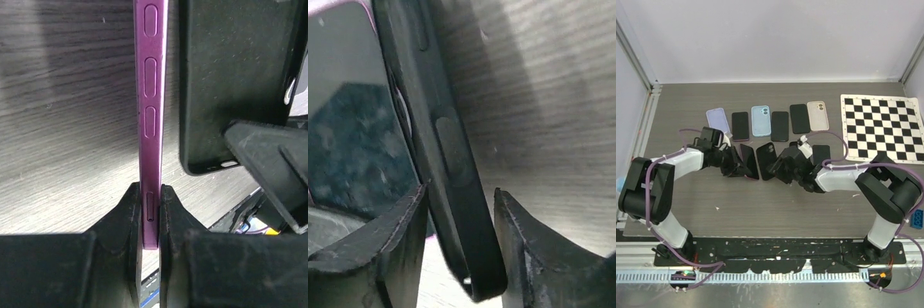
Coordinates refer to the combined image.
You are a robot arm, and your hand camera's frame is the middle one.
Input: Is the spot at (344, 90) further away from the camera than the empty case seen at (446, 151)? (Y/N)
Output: Y
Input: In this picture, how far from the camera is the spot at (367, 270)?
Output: 6.2 cm or so.
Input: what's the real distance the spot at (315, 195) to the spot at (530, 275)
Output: Roughly 15.7 cm.
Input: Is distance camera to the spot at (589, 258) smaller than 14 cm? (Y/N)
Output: Y
